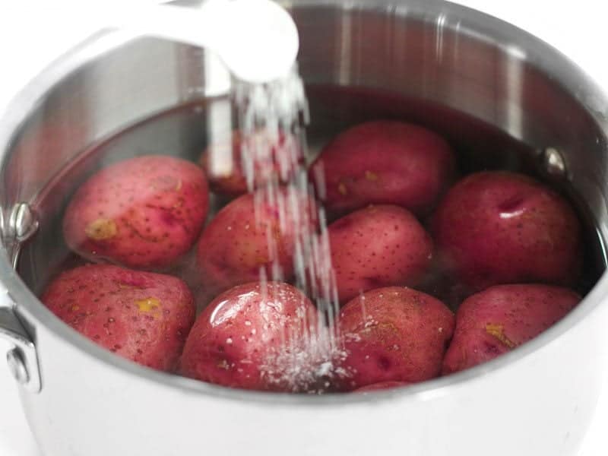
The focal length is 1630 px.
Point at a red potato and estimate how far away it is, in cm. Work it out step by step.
Position in the image: (125, 311)
Edges: (49, 286), (188, 331)
Size in pixels = √((188 - 49)² + (331 - 286)²) = 146 px
Actual size ≈ 5.8 cm
Depth = focal length × actual size / size in pixels = 1630 × 5.8 / 146 = 64.8 cm
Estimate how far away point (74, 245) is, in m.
0.71
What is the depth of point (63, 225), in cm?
72.3
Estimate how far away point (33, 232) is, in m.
0.71
